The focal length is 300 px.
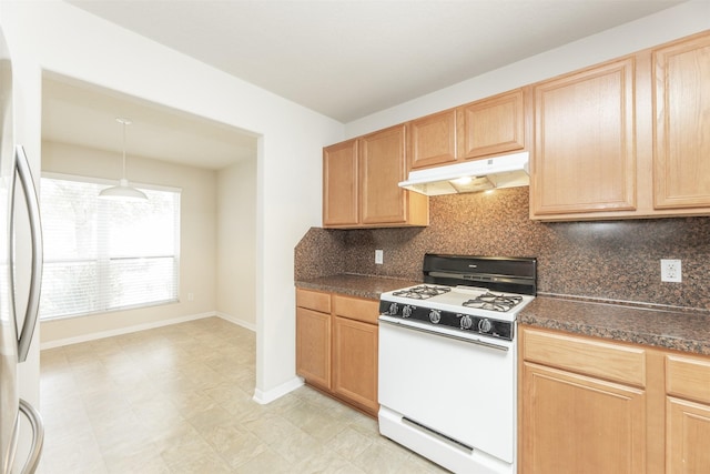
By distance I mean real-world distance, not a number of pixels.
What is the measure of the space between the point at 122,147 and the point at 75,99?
1.79m

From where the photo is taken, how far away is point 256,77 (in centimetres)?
225

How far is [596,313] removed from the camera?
4.98 ft

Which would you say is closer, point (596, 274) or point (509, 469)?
point (509, 469)

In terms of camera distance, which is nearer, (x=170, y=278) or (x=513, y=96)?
(x=513, y=96)

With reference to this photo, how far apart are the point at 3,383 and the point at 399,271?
7.73 feet

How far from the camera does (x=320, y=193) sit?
2910mm

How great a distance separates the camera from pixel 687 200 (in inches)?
52.5

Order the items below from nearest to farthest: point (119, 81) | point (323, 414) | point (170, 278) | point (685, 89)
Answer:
point (685, 89) → point (119, 81) → point (323, 414) → point (170, 278)

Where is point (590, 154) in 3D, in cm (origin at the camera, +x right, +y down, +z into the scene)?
(124, -43, 156)

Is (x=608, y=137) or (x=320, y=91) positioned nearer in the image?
(x=608, y=137)

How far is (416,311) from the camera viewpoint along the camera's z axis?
179 centimetres

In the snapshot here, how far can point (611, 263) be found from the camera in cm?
174

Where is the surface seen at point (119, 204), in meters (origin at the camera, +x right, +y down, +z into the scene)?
(-3.30, -0.45, 4.15)

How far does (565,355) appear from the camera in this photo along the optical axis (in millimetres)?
1377

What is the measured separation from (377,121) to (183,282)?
3974mm

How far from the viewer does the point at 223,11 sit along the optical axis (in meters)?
1.59

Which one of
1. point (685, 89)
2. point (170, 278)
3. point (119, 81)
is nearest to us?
point (685, 89)

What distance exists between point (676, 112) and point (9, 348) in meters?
2.60

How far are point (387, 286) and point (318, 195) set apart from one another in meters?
1.15

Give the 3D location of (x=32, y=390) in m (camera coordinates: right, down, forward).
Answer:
(-1.52, 0.72, 1.40)

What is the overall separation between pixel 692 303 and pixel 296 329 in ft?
8.44

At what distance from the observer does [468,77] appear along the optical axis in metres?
2.24
